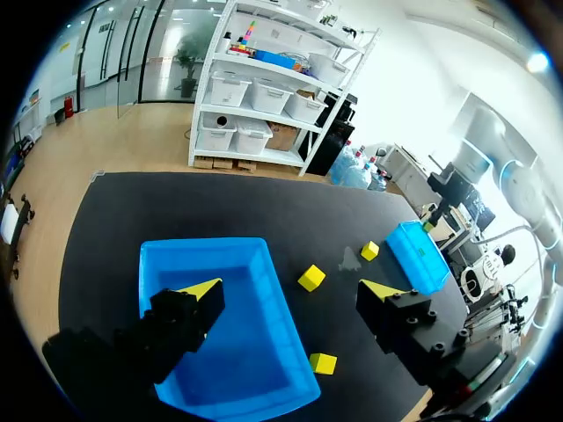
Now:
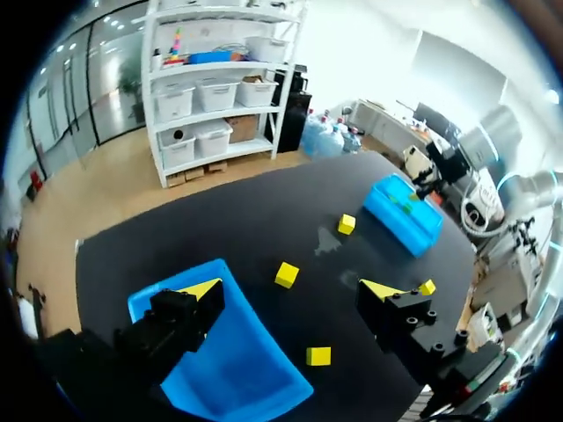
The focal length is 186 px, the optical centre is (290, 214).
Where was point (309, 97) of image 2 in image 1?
[351, 128]
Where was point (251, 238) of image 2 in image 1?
[284, 235]
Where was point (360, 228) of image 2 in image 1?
[380, 258]
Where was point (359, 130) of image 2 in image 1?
[387, 174]
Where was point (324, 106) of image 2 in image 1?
[361, 142]
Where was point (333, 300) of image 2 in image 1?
[346, 315]
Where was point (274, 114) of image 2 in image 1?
[315, 134]
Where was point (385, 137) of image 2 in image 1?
[408, 189]
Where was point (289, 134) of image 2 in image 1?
[322, 159]
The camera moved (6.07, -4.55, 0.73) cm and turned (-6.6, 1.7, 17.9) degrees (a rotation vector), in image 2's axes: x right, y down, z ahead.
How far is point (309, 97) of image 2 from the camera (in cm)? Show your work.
In image 1: (351, 128)
Lens distortion: too large to triangulate
Estimated depth ≈ 151.4 cm
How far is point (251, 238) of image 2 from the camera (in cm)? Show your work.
In image 1: (284, 235)
Lens distortion: small
With the camera's turn undone = (284, 235) rotated by (6.6, -1.7, -17.9) degrees = (282, 216)
Shift in x = 282 - 251 = 31 px
Pixels from centre = 282 - 290 = -8 px
Depth = (focal length * move right - pixels from centre * move ahead) / shift = (186 * 6.07 - (-8) * 0.73) / 31 = (1129.02 - (-5.84)) / 31 = 1134.86 / 31 = 36.6 cm
